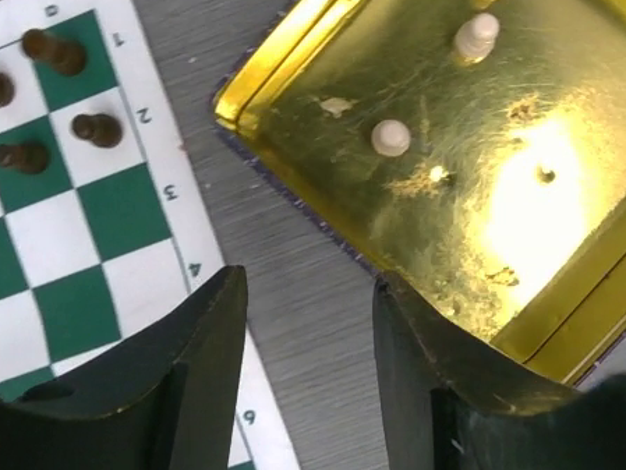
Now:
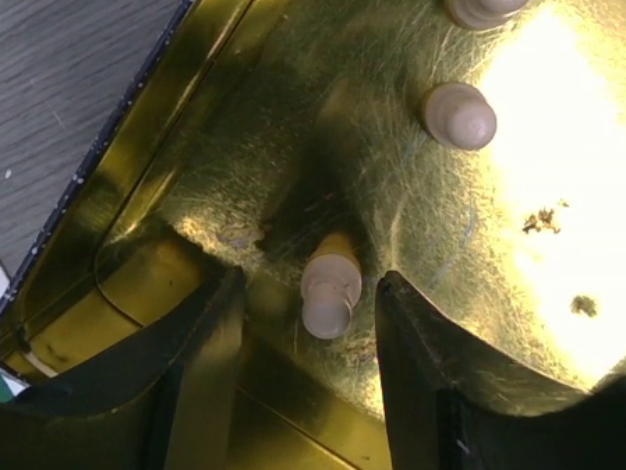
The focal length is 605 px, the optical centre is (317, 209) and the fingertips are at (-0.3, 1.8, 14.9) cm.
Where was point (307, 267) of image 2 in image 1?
[377, 125]
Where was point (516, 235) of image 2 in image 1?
[505, 121]
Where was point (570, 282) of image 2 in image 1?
[537, 156]
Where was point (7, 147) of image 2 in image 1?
[196, 43]
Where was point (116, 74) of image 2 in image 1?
[273, 4]
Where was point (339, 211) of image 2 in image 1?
[399, 95]
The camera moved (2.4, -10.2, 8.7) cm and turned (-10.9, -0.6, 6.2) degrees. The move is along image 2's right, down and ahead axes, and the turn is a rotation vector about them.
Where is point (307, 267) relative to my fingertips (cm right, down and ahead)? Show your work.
In image 1: (377, 125)
Lens distortion: small
With the camera's turn undone = (377, 125) rotated by (10.9, 0.6, -6.2) degrees = (370, -4)
Parallax in y = -4 - 267 = -271 px
Pixels from centre = -4 - 209 = -213 px
Depth = (focal length * move down - pixels from centre * move ahead) / parallax = (605 * (-10.2) - (-213) * 8.7) / (-271) = (-6171 - (-1853.1)) / (-271) = -4317.9 / (-271) = 15.9 cm
Right of the camera = (x - centre x) * depth / focal length = (307 - 317) * 15.9 / 605 = -0.3 cm
Down from the camera = (y - centre y) * depth / focal length = (267 - 209) * 15.9 / 605 = 1.5 cm
From the fingertips = (right, down, depth) - fingertips = (-0.3, 1.5, 15.9) - (-0.3, 1.8, 14.9) = (0.0, -0.3, 1.0) cm
Between the fingers? maybe
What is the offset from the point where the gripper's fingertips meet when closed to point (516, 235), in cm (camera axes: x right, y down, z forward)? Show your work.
In image 1: (505, 121)
Lens distortion: small
With the camera's turn undone = (505, 121) rotated by (10.9, 0.6, -6.2) degrees = (504, -23)
Parallax in y = -23 - 235 = -258 px
Pixels from centre = -23 - 209 = -232 px
Depth = (focal length * move down - pixels from centre * move ahead) / parallax = (605 * (-10.2) - (-232) * 8.7) / (-258) = (-6171 - (-2018.4)) / (-258) = -4152.6 / (-258) = 16.1 cm
Right of the camera = (x - centre x) * depth / focal length = (516 - 317) * 16.1 / 605 = 5.3 cm
Down from the camera = (y - centre y) * depth / focal length = (235 - 209) * 16.1 / 605 = 0.7 cm
From the fingertips = (right, down, depth) - fingertips = (5.3, 0.7, 16.1) - (-0.3, 1.8, 14.9) = (5.6, -1.1, 1.2) cm
Between the fingers? no
